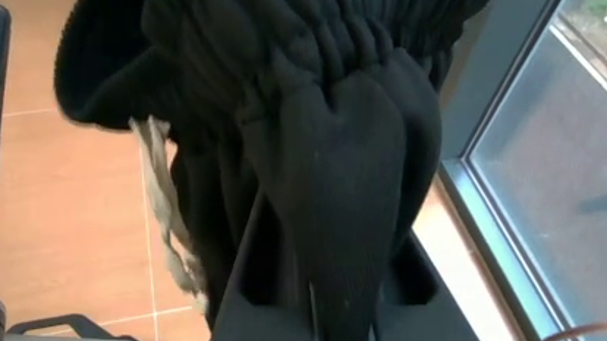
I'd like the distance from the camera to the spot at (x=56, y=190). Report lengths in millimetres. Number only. 1430
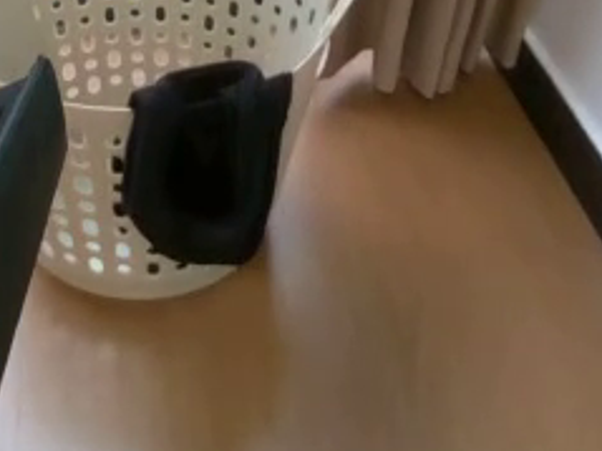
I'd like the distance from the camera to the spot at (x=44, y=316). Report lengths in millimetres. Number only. 916
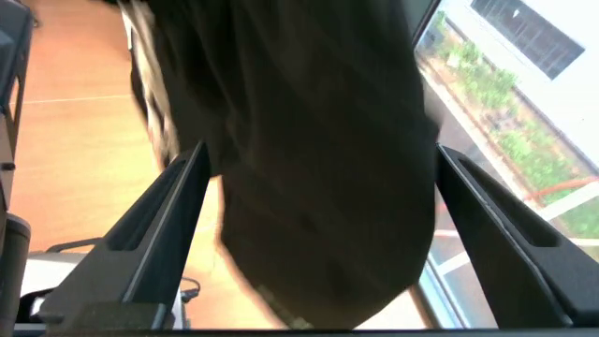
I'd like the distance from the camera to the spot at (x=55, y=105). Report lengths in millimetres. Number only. 1462
